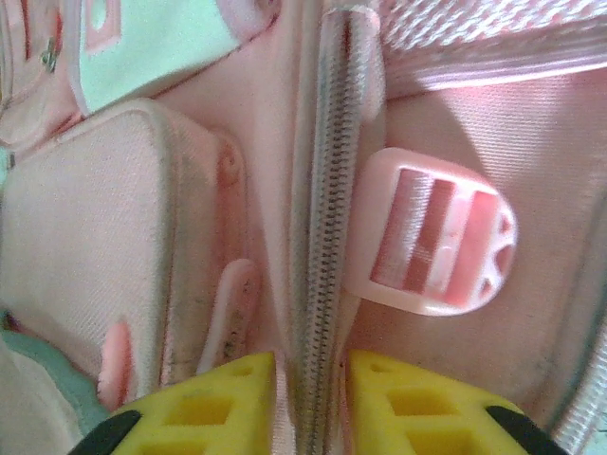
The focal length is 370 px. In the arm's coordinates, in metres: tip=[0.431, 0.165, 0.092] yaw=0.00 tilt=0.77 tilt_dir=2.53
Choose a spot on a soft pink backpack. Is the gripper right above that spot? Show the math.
Soft pink backpack: at (382, 170)
Where the gripper would land: (311, 368)
Gap right in the image ≈ 0.022 m
Gap up in the image ≈ 0.047 m
Image right, in the arm's axes = (cos(yaw), sin(yaw)) = (cos(0.00), sin(0.00)) = (1.000, 0.000)
Image up, in the arm's axes = (-sin(yaw), cos(yaw)) = (0.000, 1.000)
Move = gap right · image right + gap up · image up = 0.022 · (1.000, 0.000) + 0.047 · (0.000, 1.000) = (0.022, 0.047) m
Target = tip + move = (0.431, 0.165) + (0.022, 0.047) = (0.453, 0.212) m
Length of the move = √(0.022² + 0.047²) = 0.052 m
Lined up (within 0.02 m)? 0.052 ≥ 0.02, so no
